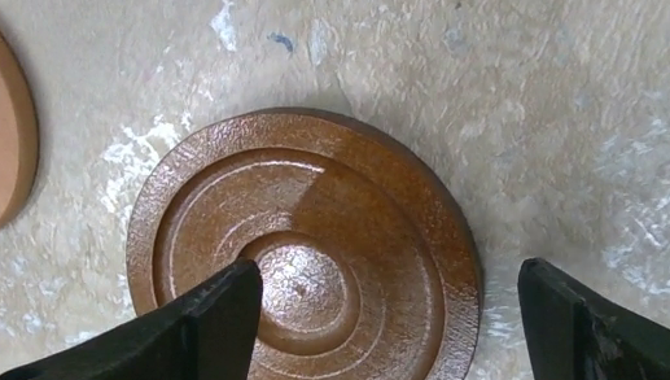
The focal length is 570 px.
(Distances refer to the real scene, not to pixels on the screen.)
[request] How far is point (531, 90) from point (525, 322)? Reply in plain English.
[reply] Going straight from point (531, 90) to point (525, 322) covers 6.0 centimeters.
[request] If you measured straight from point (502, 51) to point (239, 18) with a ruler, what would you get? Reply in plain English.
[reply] As the crow flies, point (502, 51) to point (239, 18) is 7.2 centimeters.
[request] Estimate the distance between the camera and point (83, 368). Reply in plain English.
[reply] The estimated depth of point (83, 368) from the camera is 8.0 centimeters.
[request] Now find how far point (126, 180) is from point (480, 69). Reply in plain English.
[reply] Taking depth into account, point (480, 69) and point (126, 180) are 11.5 centimeters apart.
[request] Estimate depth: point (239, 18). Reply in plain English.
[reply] The distance between the lens and point (239, 18) is 16.0 centimeters.
